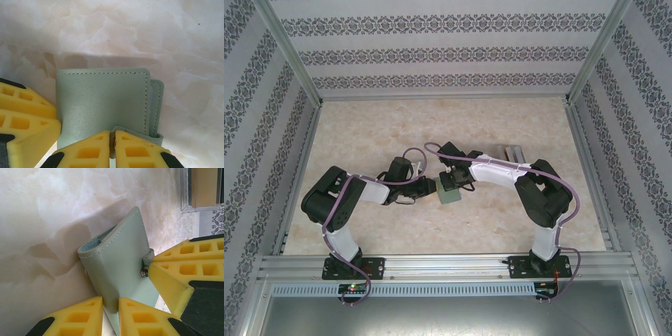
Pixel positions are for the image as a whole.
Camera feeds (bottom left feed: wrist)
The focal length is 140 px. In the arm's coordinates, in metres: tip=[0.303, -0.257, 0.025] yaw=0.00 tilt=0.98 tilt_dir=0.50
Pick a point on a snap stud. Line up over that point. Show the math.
Snap stud: at (143, 271)
Going straight down, the gripper lands at: (110, 303)
Offset right in the image ≈ 0.039 m
Offset up in the image ≈ 0.017 m
Image right, in the arm's axes = (cos(yaw), sin(yaw)) = (cos(0.00), sin(0.00)) = (1.000, 0.000)
Image up, in the arm's axes = (-sin(yaw), cos(yaw)) = (0.000, 1.000)
Move = offset right × image right + offset up × image up = 0.039 × (1.000, 0.000) + 0.017 × (0.000, 1.000) = (0.039, 0.017) m
New position = tip + move = (0.303, -0.257) + (0.039, 0.017) = (0.342, -0.240) m
Length of the move = √(0.039² + 0.017²) = 0.043 m
Already lined up (within 0.02 m)? 0.043 ≥ 0.02, so no
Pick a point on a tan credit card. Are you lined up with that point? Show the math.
Tan credit card: at (204, 187)
Going straight down, the gripper lands at: (110, 303)
Offset right in the image ≈ 0.234 m
Offset up in the image ≈ 0.148 m
Image right, in the arm's axes = (cos(yaw), sin(yaw)) = (cos(0.00), sin(0.00)) = (1.000, 0.000)
Image up, in the arm's axes = (-sin(yaw), cos(yaw)) = (0.000, 1.000)
Move = offset right × image right + offset up × image up = 0.234 × (1.000, 0.000) + 0.148 × (0.000, 1.000) = (0.234, 0.148) m
New position = tip + move = (0.303, -0.257) + (0.234, 0.148) = (0.537, -0.109) m
Length of the move = √(0.234² + 0.148²) = 0.277 m
Lined up (within 0.02 m)? 0.277 ≥ 0.02, so no
